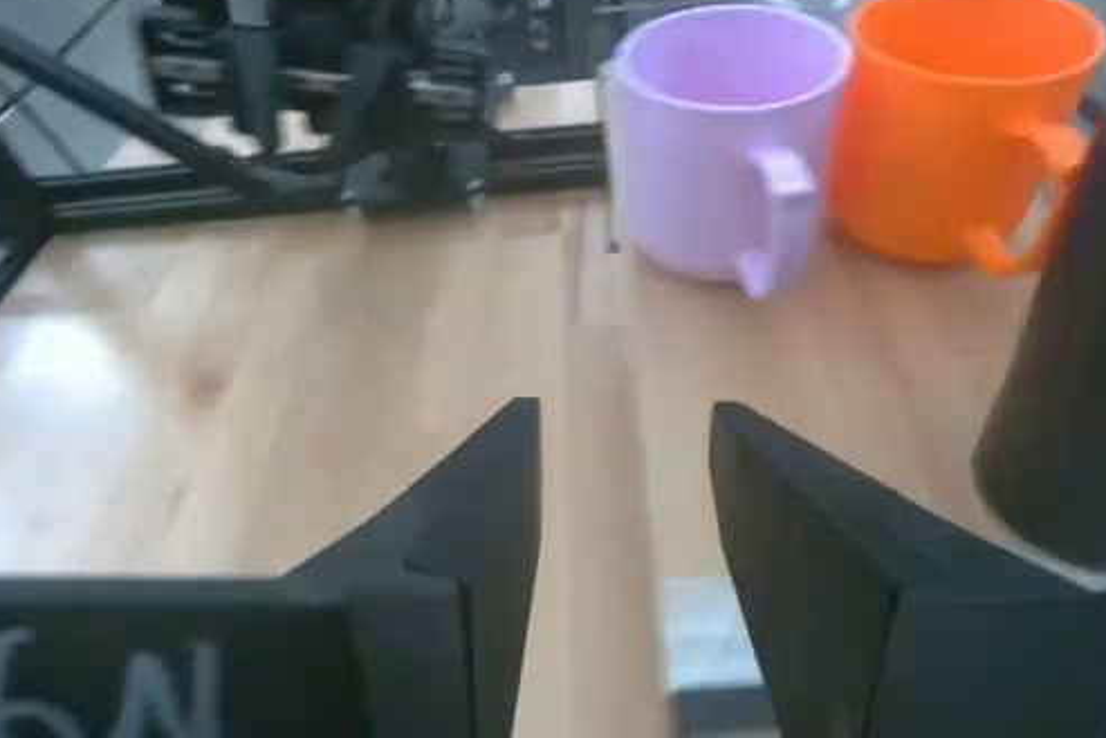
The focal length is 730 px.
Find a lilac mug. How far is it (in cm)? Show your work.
Position in the image: (727, 72)
Edge pixels: (690, 276), (740, 5)
Size in the image = √((740 - 690)² + (276 - 5)²) = 276 px
Actual size ≈ 11.4 cm
Distance from the camera = focal length × actual size / size in the image = 730 × 11.4 / 276 = 30.2 cm
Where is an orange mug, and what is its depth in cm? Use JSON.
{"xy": [977, 50], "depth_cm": 29.4}
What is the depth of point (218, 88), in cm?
38.3
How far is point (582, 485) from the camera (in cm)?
41.7
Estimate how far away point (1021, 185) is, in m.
0.266
